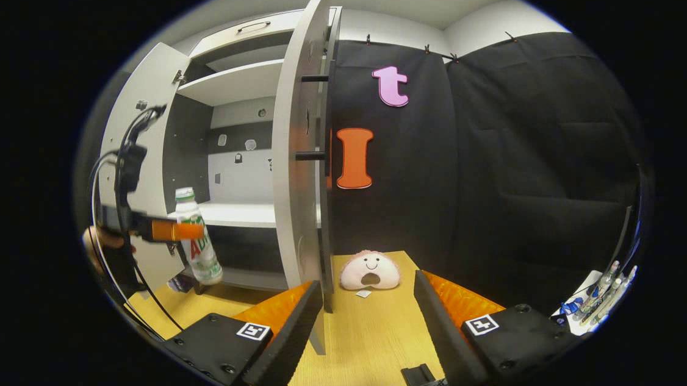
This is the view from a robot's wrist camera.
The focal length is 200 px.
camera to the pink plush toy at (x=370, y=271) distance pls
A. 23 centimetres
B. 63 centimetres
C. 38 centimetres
B.
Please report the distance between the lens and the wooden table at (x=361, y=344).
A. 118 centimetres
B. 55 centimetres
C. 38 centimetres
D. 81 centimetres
C.
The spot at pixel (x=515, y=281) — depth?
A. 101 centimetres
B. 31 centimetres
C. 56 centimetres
C.
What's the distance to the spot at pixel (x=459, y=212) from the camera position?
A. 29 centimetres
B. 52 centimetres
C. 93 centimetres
C.
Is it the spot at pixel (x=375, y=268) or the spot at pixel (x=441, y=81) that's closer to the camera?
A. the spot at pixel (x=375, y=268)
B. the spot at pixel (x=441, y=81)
A.
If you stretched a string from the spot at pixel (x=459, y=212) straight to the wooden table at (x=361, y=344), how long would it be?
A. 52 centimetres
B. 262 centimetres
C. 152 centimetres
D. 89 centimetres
D.
